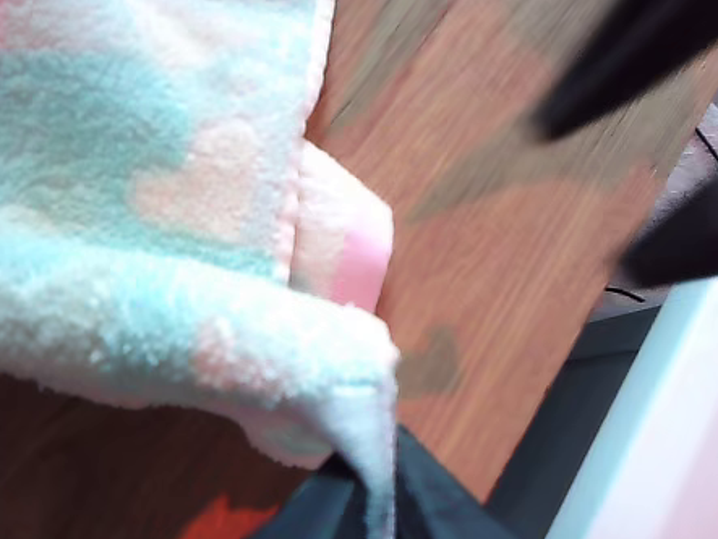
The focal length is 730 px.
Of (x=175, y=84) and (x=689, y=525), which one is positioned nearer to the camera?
(x=175, y=84)

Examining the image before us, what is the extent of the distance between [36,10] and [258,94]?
0.058 m

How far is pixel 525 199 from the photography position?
0.235m

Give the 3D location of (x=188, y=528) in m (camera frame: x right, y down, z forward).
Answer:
(-0.046, 0.070, 0.195)

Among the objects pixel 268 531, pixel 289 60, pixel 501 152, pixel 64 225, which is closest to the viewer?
pixel 268 531

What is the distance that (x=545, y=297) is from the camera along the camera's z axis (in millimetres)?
233

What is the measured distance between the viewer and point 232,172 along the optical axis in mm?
191

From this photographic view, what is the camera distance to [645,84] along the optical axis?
0.355 feet

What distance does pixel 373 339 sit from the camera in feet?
0.385

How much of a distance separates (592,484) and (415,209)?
0.104 m

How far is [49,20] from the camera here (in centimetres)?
18.5

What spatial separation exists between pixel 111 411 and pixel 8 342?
5.3 cm

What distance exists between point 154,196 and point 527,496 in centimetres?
14.3

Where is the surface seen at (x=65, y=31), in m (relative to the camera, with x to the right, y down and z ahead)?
(-0.073, -0.059, 0.185)

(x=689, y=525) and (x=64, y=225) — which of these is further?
(x=689, y=525)

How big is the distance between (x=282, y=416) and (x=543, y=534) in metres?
0.141

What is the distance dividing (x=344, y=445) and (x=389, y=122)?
0.135 metres

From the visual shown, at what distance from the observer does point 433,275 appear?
0.223 meters

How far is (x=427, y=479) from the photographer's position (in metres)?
0.106

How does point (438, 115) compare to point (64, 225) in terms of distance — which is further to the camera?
point (438, 115)

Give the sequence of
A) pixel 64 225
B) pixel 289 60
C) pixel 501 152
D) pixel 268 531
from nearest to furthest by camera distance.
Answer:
pixel 268 531
pixel 64 225
pixel 289 60
pixel 501 152

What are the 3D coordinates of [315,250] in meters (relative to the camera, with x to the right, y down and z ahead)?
(-0.012, -0.005, 0.195)

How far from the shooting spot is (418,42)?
23.1 centimetres
